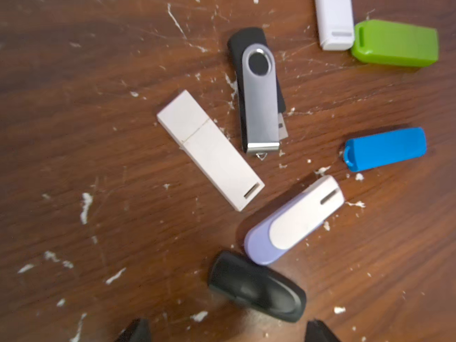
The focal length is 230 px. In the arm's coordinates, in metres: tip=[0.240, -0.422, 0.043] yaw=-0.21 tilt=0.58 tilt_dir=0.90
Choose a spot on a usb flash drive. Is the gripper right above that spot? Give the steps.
Usb flash drive: pixel (276, 234)
Going straight down, the gripper lands at: (216, 297)
Error right in the image ≈ 0.031 m
Error up in the image ≈ 0.029 m
Image right, in the arm's axes = (cos(yaw), sin(yaw)) = (cos(-0.21), sin(-0.21)) = (0.978, -0.208)
Image up, in the arm's axes = (-sin(yaw), cos(yaw)) = (0.208, 0.978)
Move = error right × image right + error up × image up = 0.031 × (0.978, -0.208) + 0.029 × (0.208, 0.978) = (0.036, 0.022) m
Goal = tip + move = (0.240, -0.422) + (0.036, 0.022) = (0.276, -0.400) m
Length of the move = √(0.036² + 0.022²) = 0.042 m
Lined up (within 0.02 m)? 0.042 ≥ 0.02, so no
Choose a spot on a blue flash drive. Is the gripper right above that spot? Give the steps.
Blue flash drive: pixel (376, 151)
Going straight down, the gripper lands at: (216, 297)
Error right in the image ≈ 0.096 m
Error up in the image ≈ 0.073 m
Image right, in the arm's axes = (cos(yaw), sin(yaw)) = (cos(-0.21), sin(-0.21)) = (0.978, -0.208)
Image up, in the arm's axes = (-sin(yaw), cos(yaw)) = (0.208, 0.978)
Move = error right × image right + error up × image up = 0.096 × (0.978, -0.208) + 0.073 × (0.208, 0.978) = (0.109, 0.051) m
Goal = tip + move = (0.240, -0.422) + (0.109, 0.051) = (0.349, -0.371) m
Length of the move = √(0.109² + 0.051²) = 0.120 m
Lined up (within 0.02 m)? 0.120 ≥ 0.02, so no
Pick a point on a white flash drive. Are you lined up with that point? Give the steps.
White flash drive: pixel (184, 117)
Going straight down, the gripper lands at: (216, 297)
Error right in the image ≈ -0.017 m
Error up in the image ≈ 0.082 m
Image right, in the arm's axes = (cos(yaw), sin(yaw)) = (cos(-0.21), sin(-0.21)) = (0.978, -0.208)
Image up, in the arm's axes = (-sin(yaw), cos(yaw)) = (0.208, 0.978)
Move = error right × image right + error up × image up = -0.017 × (0.978, -0.208) + 0.082 × (0.208, 0.978) = (0.000, 0.084) m
Goal = tip + move = (0.240, -0.422) + (0.000, 0.084) = (0.240, -0.338) m
Length of the move = √(0.000² + 0.084²) = 0.084 m
Lined up (within 0.02 m)? 0.084 ≥ 0.02, so no
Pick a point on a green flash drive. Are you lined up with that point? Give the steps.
Green flash drive: pixel (389, 42)
Going straight down, the gripper lands at: (216, 297)
Error right in the image ≈ 0.106 m
Error up in the image ≈ 0.135 m
Image right, in the arm's axes = (cos(yaw), sin(yaw)) = (cos(-0.21), sin(-0.21)) = (0.978, -0.208)
Image up, in the arm's axes = (-sin(yaw), cos(yaw)) = (0.208, 0.978)
Move = error right × image right + error up × image up = 0.106 × (0.978, -0.208) + 0.135 × (0.208, 0.978) = (0.132, 0.110) m
Goal = tip + move = (0.240, -0.422) + (0.132, 0.110) = (0.372, -0.312) m
Length of the move = √(0.132² + 0.110²) = 0.172 m
Lined up (within 0.02 m)? 0.172 ≥ 0.02, so no
